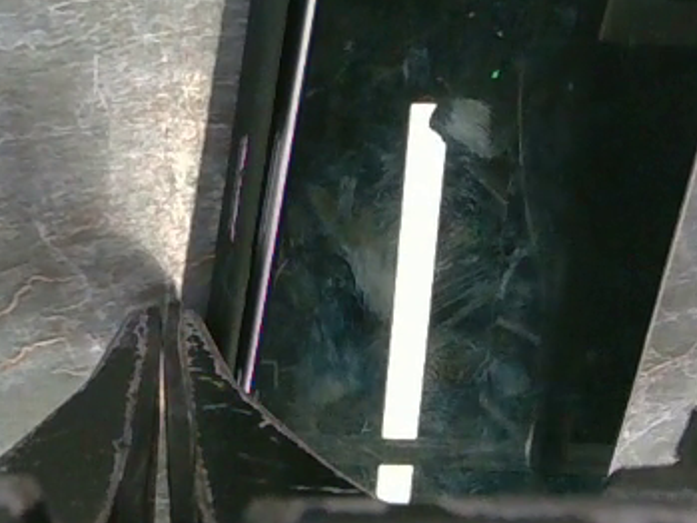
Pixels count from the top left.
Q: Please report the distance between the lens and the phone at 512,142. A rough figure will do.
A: Its depth is about 16 cm.
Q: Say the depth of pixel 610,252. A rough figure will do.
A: Around 17 cm.
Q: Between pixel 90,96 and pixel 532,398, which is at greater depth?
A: Pixel 532,398, it's more distant.
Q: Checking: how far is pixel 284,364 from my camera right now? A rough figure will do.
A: About 15 cm.
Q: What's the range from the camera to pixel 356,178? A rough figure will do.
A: Depth: 15 cm.
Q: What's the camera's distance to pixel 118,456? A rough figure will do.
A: 8 cm from the camera.
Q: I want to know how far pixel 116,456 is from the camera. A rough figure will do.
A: Around 8 cm.
